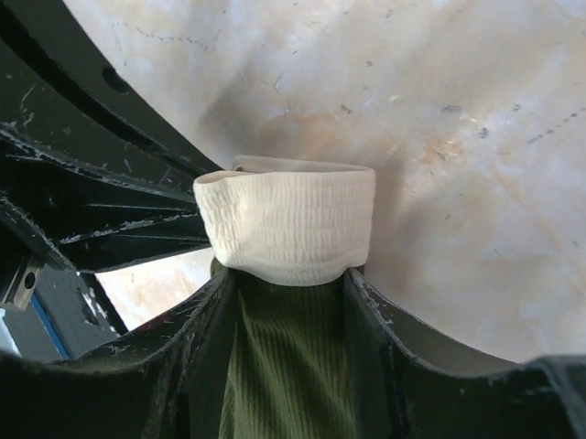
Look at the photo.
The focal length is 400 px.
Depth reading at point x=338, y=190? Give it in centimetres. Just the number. 12.5
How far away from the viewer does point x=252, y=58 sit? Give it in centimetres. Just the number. 17.1
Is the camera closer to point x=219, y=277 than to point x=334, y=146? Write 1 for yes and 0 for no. 1
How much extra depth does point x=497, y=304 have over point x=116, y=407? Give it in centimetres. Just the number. 8.7
